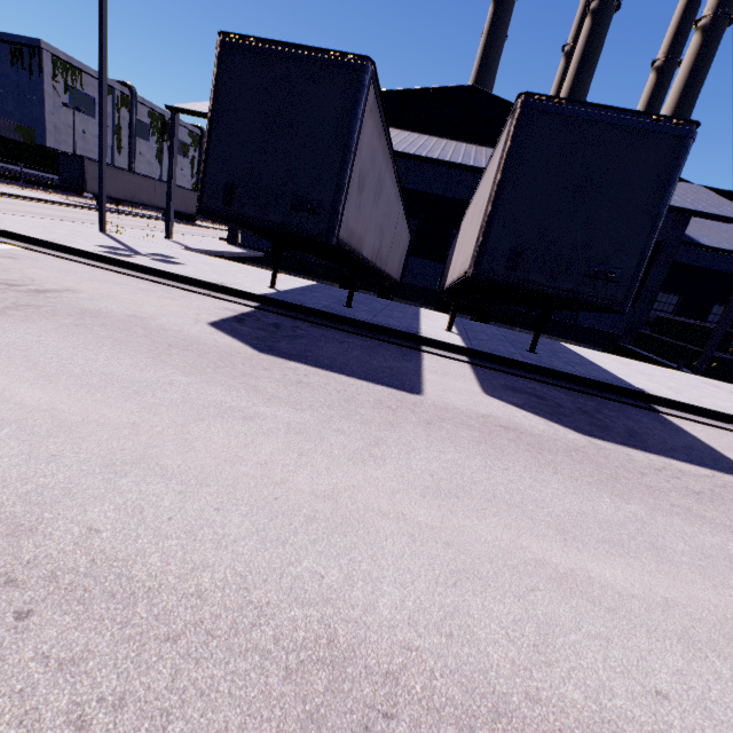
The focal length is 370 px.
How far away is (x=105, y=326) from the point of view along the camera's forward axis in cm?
527

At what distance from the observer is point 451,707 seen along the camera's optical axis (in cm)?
166

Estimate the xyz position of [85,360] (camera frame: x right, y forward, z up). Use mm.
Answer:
(-3171, 4133, 71)

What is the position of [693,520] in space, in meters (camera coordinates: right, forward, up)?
(3.32, 3.72, -1.56)

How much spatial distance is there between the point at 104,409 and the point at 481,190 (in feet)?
26.8

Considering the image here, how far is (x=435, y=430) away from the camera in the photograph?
442cm

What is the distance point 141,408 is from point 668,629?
439 cm

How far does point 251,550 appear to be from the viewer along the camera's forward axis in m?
2.22

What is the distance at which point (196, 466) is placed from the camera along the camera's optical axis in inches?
112

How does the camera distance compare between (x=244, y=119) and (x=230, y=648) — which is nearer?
(x=230, y=648)

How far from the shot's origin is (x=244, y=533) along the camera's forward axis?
2332 mm

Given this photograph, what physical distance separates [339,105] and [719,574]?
734 cm

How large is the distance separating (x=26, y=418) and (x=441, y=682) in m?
3.47

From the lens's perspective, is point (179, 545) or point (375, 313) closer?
point (179, 545)

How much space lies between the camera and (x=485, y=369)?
7855 mm

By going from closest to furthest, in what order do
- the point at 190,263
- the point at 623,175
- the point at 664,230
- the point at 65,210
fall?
the point at 623,175, the point at 190,263, the point at 664,230, the point at 65,210

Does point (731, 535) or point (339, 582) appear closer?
point (339, 582)

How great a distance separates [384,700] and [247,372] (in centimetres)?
385

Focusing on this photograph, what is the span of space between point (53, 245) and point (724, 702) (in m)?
13.5

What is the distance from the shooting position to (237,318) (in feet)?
24.0

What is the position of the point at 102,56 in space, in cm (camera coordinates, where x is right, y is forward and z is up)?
(-894, 1241, 1049)

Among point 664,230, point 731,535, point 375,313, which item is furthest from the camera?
point 664,230

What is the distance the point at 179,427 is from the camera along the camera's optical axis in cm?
328
